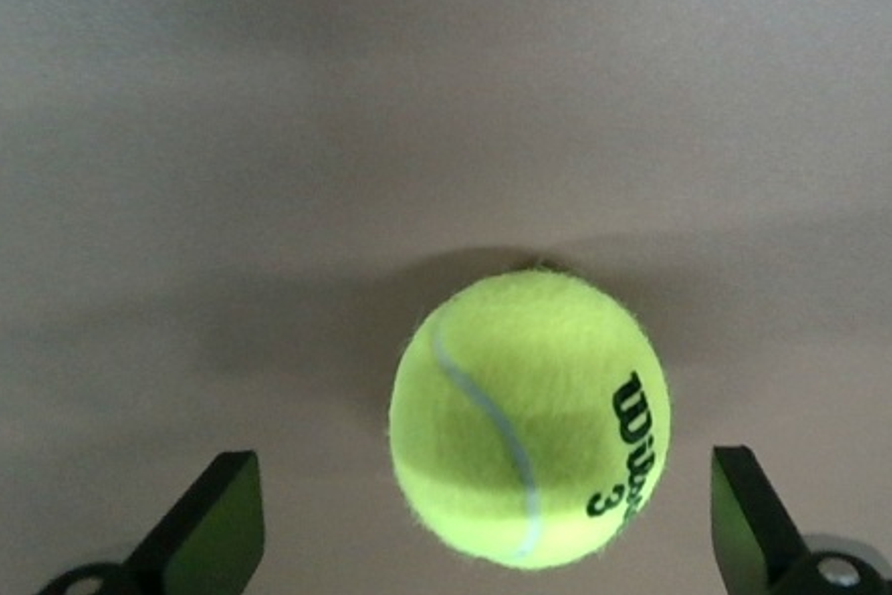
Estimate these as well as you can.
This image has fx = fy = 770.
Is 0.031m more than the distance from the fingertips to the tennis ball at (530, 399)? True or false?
true
